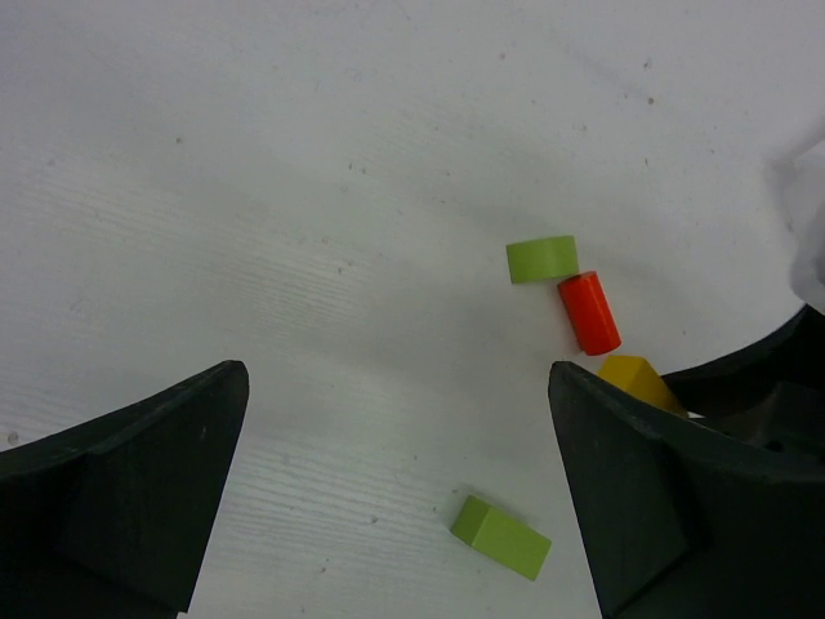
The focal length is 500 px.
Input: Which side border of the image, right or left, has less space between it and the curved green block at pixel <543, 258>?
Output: Right.
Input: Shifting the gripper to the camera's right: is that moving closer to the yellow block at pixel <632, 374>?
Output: Yes.
